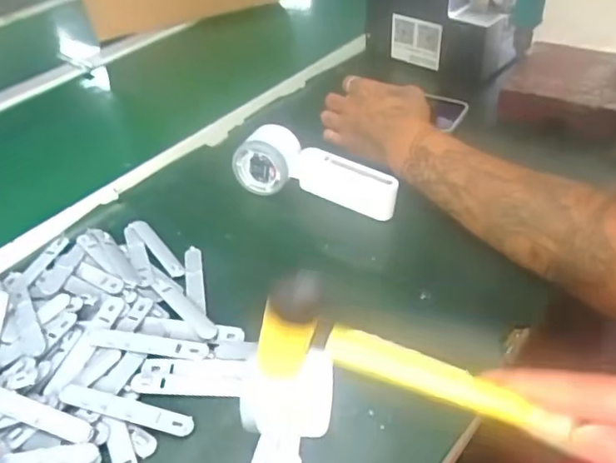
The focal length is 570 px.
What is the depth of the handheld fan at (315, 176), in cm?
56.6
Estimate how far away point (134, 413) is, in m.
0.392
